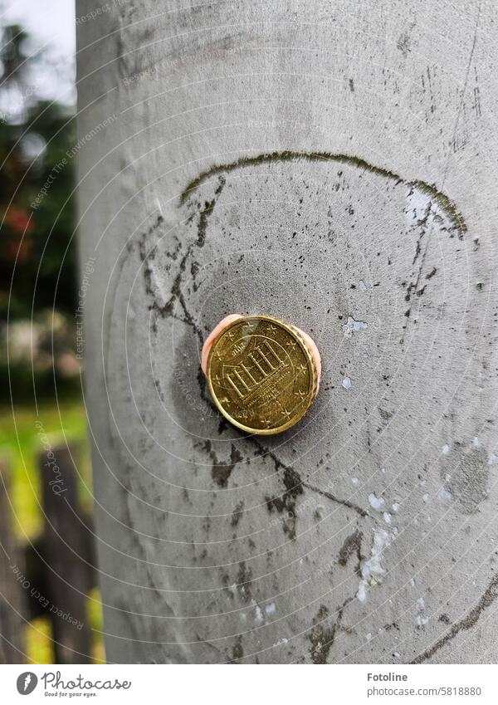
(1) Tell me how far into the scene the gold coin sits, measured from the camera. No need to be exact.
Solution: approx. 6 inches
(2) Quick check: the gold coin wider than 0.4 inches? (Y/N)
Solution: Y
